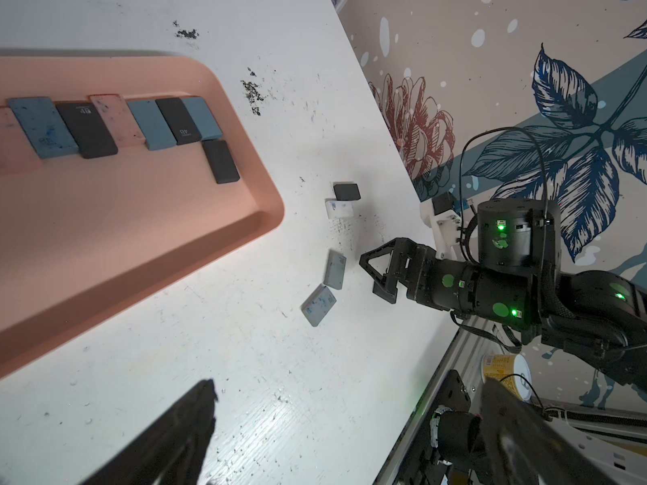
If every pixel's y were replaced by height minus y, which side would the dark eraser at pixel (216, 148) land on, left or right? Left
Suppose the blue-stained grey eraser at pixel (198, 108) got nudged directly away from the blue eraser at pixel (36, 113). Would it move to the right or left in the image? Right
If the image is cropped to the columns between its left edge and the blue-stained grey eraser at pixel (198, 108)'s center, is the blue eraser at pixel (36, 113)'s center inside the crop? Yes
